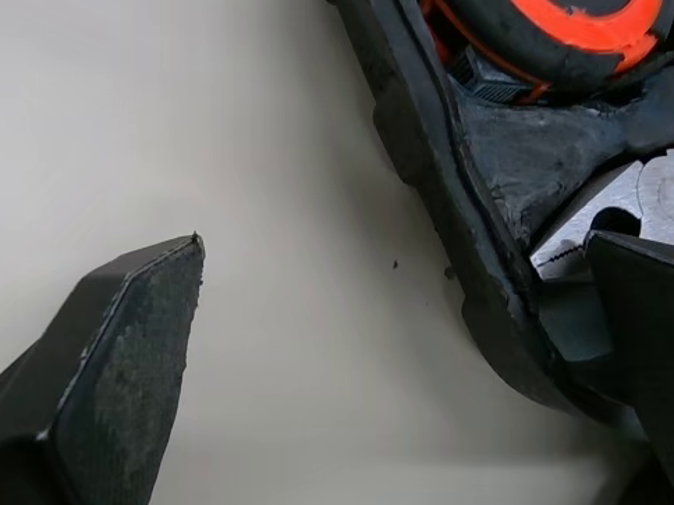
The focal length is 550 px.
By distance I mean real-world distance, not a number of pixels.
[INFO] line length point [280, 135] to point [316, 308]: 1.5 in
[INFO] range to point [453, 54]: 4.2 in
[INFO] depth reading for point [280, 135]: 4.6 in
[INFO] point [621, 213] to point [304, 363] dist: 2.8 in
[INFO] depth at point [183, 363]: 3.7 in
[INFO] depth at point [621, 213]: 4.2 in
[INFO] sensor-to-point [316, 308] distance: 4.4 in
